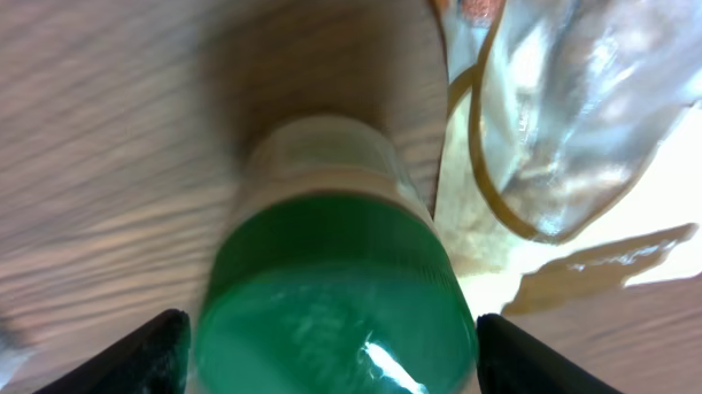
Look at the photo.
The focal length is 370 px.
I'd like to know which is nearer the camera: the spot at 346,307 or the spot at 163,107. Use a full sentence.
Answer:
Between the spot at 163,107 and the spot at 346,307, the nearer to the camera turns out to be the spot at 346,307.
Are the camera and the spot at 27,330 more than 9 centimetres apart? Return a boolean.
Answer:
True
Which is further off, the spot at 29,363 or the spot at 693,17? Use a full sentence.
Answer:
In this photo, of the spot at 29,363 and the spot at 693,17, the more distant one is the spot at 29,363.
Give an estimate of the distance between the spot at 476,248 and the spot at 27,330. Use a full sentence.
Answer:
The direct distance between the spot at 476,248 and the spot at 27,330 works out to 22.4 centimetres.
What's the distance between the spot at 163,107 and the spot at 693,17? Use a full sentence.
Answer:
From the spot at 163,107 to the spot at 693,17 it is 18.9 centimetres.
